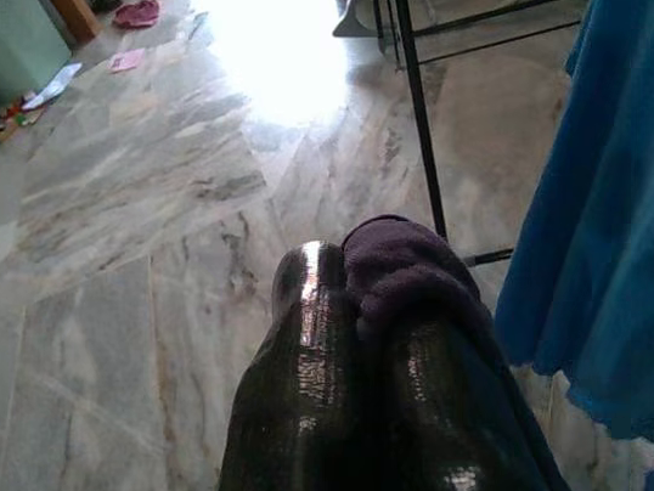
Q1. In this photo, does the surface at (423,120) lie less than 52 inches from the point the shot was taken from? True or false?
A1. True

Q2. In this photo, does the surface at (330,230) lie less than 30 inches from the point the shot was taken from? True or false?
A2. False

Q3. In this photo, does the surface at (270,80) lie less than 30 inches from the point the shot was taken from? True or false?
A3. False

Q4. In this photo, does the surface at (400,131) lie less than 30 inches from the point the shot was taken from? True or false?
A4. False

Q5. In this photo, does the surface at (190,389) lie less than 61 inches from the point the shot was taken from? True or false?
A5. True

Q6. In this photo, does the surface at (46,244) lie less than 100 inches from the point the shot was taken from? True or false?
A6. True

